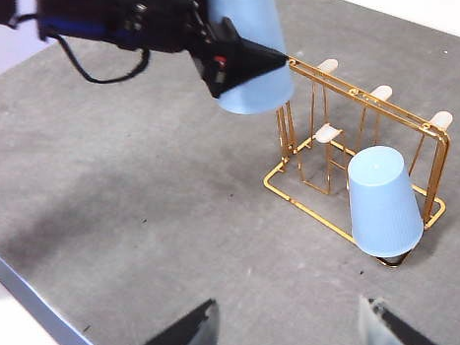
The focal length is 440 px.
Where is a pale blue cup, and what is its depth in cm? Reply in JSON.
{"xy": [386, 225], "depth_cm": 46.4}
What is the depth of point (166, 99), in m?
0.745
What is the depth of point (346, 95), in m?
0.473
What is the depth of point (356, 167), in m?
0.439
